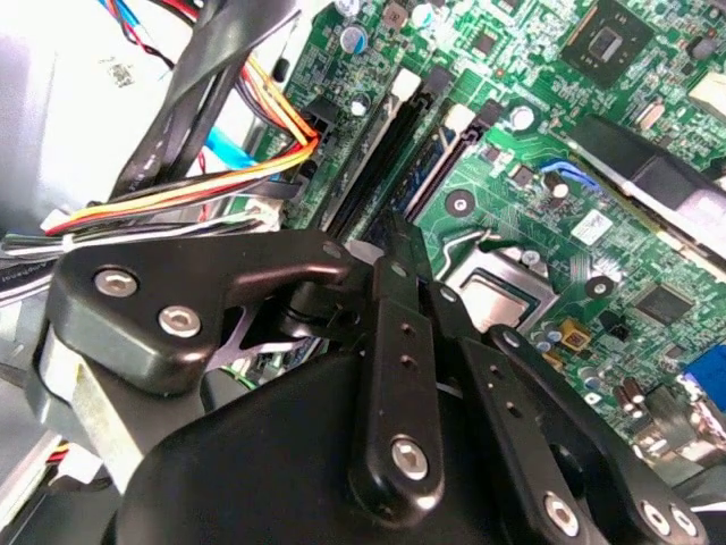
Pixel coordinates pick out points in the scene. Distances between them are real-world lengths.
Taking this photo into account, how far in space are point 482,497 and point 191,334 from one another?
0.06 meters

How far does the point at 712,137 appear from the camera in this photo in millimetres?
160

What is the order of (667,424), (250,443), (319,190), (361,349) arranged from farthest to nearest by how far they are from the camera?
(667,424) → (319,190) → (361,349) → (250,443)

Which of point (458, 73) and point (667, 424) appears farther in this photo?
point (667, 424)

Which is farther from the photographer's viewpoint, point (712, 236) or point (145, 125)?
point (145, 125)

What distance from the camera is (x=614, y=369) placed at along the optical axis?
0.22 meters

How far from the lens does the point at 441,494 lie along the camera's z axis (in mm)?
64

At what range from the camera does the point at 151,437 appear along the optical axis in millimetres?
67

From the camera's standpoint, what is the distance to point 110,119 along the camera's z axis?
18.7 cm

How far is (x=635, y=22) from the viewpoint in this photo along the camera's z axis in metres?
0.14

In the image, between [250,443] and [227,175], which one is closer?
[250,443]

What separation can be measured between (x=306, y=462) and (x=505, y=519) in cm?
3.2

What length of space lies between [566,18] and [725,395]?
0.570 ft

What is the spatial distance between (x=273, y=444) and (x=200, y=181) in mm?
90

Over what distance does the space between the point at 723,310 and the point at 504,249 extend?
4.17 inches

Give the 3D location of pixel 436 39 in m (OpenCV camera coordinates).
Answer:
(0.025, -0.077, 0.149)

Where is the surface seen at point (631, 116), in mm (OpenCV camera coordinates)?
(96, -54, 158)

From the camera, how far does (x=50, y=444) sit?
15.0cm

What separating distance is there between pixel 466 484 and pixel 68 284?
7.2cm

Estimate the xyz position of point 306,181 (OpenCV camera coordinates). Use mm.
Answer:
(-19, -31, 158)

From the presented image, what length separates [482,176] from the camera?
173 millimetres

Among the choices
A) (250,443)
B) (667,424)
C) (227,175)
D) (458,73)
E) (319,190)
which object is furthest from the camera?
(667,424)

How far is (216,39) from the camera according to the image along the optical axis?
0.10 meters
